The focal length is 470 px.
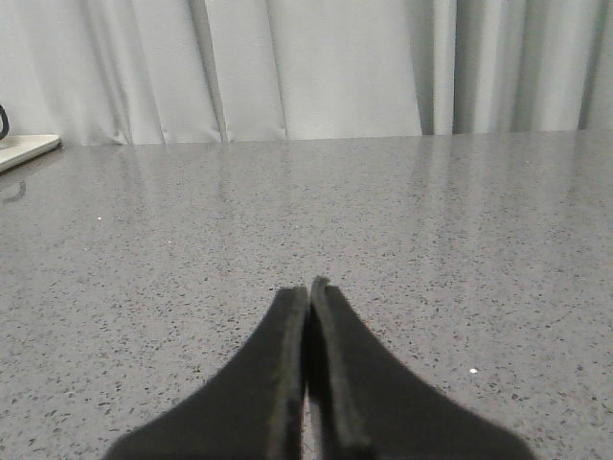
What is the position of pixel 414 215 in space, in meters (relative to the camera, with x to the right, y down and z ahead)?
(0.093, 0.006, 0.408)

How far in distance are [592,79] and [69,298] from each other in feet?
2.33

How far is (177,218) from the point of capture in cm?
42.6

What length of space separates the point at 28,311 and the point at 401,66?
1.732 ft

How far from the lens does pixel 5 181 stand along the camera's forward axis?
0.56 metres

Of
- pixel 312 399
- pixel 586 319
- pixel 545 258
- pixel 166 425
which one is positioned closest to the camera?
pixel 166 425

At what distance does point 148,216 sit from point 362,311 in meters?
0.25

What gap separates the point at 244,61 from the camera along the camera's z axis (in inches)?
25.06

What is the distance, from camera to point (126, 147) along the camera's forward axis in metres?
0.70

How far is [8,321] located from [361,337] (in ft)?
0.91

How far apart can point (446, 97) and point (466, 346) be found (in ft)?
1.61

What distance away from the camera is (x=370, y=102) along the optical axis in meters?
0.66

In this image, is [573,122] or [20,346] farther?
[573,122]

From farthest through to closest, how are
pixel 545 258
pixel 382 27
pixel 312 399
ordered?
pixel 382 27
pixel 545 258
pixel 312 399

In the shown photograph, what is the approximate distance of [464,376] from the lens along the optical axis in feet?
0.74

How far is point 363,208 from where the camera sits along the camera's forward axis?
42.8cm

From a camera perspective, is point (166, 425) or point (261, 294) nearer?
point (166, 425)

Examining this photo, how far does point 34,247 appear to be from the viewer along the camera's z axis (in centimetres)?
38.4

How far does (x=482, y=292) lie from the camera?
0.29 m

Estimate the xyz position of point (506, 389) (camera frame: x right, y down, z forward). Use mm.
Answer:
(91, 82, 216)

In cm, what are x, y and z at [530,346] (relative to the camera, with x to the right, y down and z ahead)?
(11.4, 7.0, 24.2)

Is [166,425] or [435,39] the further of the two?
[435,39]

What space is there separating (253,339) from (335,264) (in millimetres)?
243
